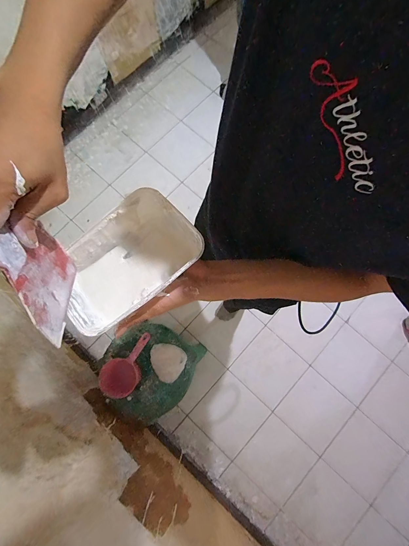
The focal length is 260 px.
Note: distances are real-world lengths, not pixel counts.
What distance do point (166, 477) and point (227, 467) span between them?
374 mm

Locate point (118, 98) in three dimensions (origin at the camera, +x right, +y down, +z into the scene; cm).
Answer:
(-55.0, -111.1, 174.9)

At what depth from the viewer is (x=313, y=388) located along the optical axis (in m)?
1.46

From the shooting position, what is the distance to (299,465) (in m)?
1.25

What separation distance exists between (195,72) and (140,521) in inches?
91.44

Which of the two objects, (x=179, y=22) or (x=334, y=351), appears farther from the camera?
(x=179, y=22)

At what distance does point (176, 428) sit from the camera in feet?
4.06

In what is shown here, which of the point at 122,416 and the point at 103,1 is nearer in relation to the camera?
the point at 103,1

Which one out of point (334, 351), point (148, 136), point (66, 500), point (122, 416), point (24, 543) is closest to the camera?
point (24, 543)

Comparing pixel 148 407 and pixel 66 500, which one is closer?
pixel 66 500

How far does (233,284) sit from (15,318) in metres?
1.10

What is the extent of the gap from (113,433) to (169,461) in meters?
0.30

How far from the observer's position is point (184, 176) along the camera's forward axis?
5.333 feet

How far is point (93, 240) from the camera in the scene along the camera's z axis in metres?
0.34

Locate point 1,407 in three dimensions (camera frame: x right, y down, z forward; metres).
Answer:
(-0.534, 0.356, 0.693)

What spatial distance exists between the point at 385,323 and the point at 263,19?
167.9 cm

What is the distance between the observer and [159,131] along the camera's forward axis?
5.649 ft

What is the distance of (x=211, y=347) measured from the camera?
1368mm

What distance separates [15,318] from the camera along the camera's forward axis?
3.525 feet

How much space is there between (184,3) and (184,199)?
124.2 centimetres

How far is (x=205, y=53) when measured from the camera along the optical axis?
6.163 ft

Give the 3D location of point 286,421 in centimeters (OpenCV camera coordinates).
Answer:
(45.8, 82.5, 141.3)

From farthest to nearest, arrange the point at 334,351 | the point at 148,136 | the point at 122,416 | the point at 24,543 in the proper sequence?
1. the point at 148,136
2. the point at 334,351
3. the point at 122,416
4. the point at 24,543
